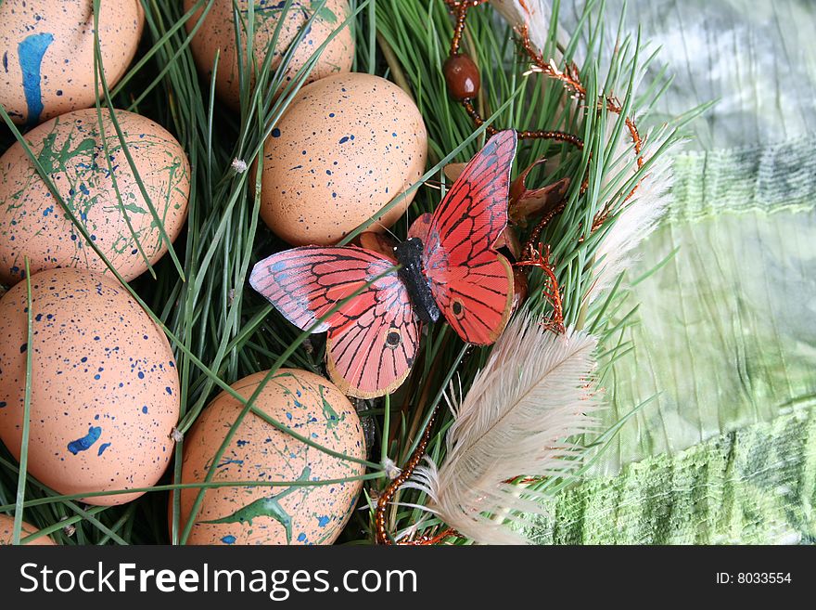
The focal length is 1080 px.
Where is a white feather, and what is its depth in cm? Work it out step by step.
Pixel: (513, 431)
Edges: (457, 529), (572, 332)
Size in pixels = sqrt((572 - 457)**2 + (529 - 332)**2) = 228 px
True size ~ 5.4 cm
Distance = focal length * true size / size in pixels = 1080 * 5.4 / 228 = 25.6 cm
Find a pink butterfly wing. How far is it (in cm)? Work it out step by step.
Pixel: (472, 245)
Edges: (465, 340), (496, 134)
Size in pixels = sqrt((496 - 465)**2 + (340 - 134)**2) = 208 px
True size ~ 5.0 cm
Distance = focal length * true size / size in pixels = 1080 * 5.0 / 208 = 26.0 cm
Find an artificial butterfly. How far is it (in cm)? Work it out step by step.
Pixel: (409, 288)
Edges: (303, 329), (505, 219)
Size in pixels = sqrt((505 - 303)**2 + (329 - 219)**2) = 230 px
True size ~ 5.6 cm
Distance = focal length * true size / size in pixels = 1080 * 5.6 / 230 = 26.3 cm
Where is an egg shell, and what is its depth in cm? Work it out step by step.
Pixel: (275, 463)
Edges: (188, 543), (346, 398)
Size in pixels = sqrt((346 - 188)**2 + (543 - 398)**2) = 214 px
True size ~ 5.0 cm
Distance = focal length * true size / size in pixels = 1080 * 5.0 / 214 = 25.2 cm
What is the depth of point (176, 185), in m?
0.270
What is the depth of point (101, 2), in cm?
27.0
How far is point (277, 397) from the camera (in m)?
0.255
